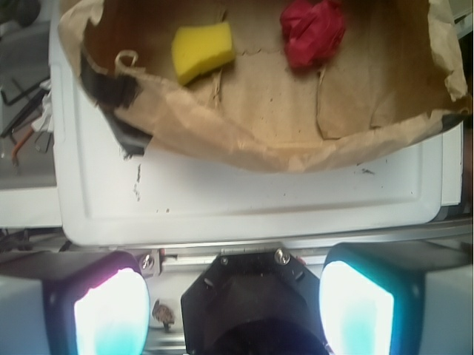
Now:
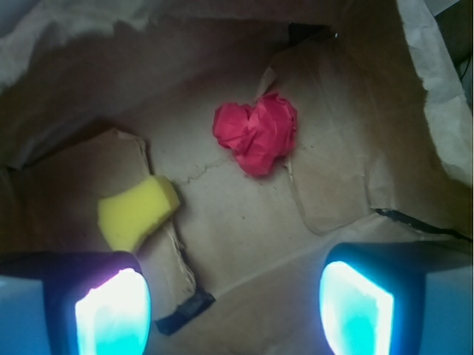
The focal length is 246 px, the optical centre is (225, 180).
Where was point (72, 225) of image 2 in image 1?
[142, 48]
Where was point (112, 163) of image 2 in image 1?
[193, 15]
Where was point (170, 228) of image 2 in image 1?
[218, 76]
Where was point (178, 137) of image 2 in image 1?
[249, 19]
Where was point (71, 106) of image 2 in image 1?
out of view
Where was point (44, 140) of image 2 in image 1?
out of view
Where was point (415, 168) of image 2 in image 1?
[415, 93]
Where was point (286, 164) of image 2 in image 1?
[320, 70]
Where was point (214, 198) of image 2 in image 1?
[256, 75]
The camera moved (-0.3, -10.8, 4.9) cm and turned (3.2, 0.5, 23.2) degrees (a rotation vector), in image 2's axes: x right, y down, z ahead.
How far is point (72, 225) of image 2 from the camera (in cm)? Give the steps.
Same point in image 1: (142, 48)
Lens distortion: too large to triangulate
Depth by eye: about 18.7 cm
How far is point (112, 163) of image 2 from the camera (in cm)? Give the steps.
Same point in image 1: (193, 15)
Lens distortion: too large to triangulate
Depth by eye: about 18.7 cm
